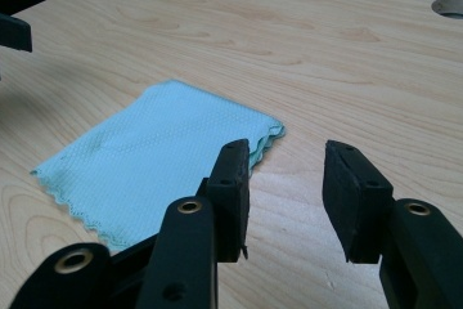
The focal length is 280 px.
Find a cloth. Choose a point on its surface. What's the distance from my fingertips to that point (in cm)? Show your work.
Where the fingertips would meet: pixel (286, 170), depth: about 11.2 cm
Cloth: pixel (153, 168), depth: about 19.1 cm
Ahead = object depth - fingertip depth = 19.1 - 11.2 = 7.9 cm
Right of the fingertips: about -8.5 cm
Down from the fingertips: about 0.3 cm
Straight-line distance = sqrt(ahead^2 + right^2 + down^2) = sqrt(7.9^2 + (-8.5)^2 + 0.3^2) = 11.6 cm
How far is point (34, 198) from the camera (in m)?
0.190
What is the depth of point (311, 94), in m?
0.221
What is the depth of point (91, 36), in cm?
34.1
